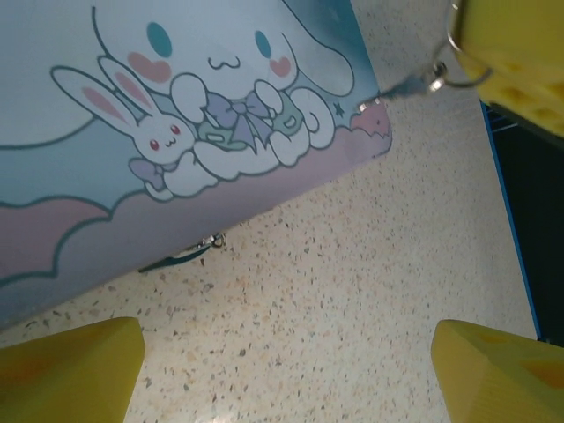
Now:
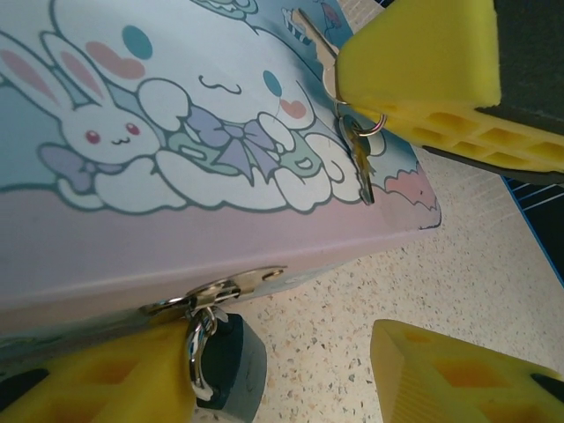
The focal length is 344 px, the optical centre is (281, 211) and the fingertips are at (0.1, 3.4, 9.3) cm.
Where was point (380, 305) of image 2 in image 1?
[338, 200]
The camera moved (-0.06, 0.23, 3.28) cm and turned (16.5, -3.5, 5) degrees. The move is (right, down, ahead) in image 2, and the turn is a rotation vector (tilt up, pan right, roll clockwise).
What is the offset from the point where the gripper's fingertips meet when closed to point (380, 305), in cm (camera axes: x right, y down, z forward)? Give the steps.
In image 1: (338, 200)
Lens distortion: small
Without the rotation = (338, 200) rotated by (-16.5, 3.5, -5) degrees = (365, 295)
Disparity in x = 365 - 380 = -15 px
Pixels from centre = 365 - 281 = 84 px
Depth = (focal length · move right - pixels from centre · move ahead) / disparity = (344 · (-0.06) - 84 · 3.28) / (-15) = (-20.64 - 275.52) / (-15) = -296.16 / (-15) = 19.7 cm
Right of the camera = (x - centre x) · depth / focal length = (380 - 281) · 19.7 / 344 = 5.7 cm
Down from the camera = (y - centre y) · depth / focal length = (305 - 211) · 19.7 / 344 = 5.4 cm
Offset = (right, down, depth) - fingertips = (5.7, 5.4, 19.7) - (0.1, 3.4, 9.3) = (5.6, 2.0, 10.4) cm
Between the fingers? no
